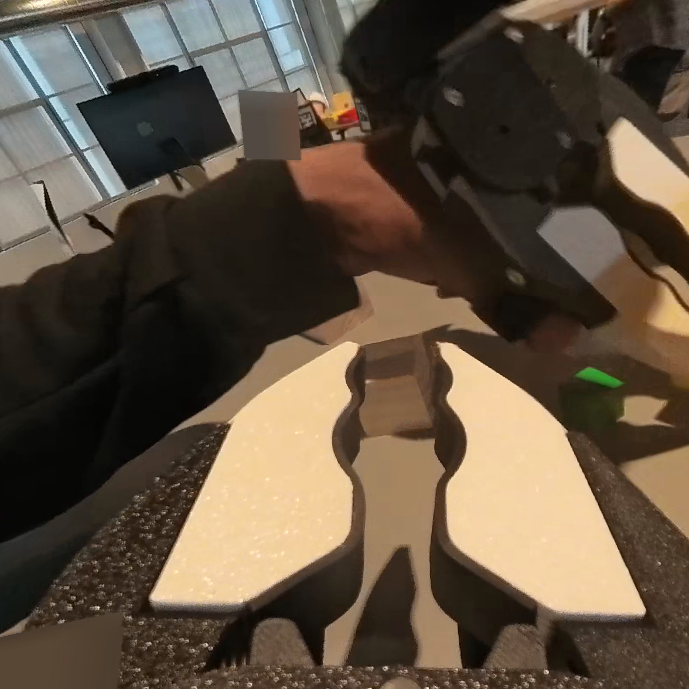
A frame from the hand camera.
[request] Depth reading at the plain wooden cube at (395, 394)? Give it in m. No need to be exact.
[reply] I'd say 0.12 m.
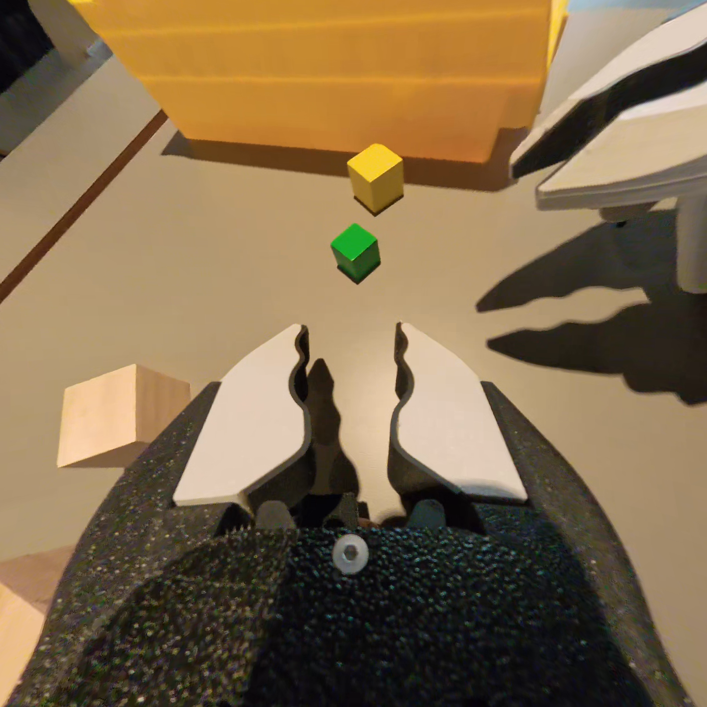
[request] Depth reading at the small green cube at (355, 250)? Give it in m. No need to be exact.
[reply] I'd say 0.17 m.
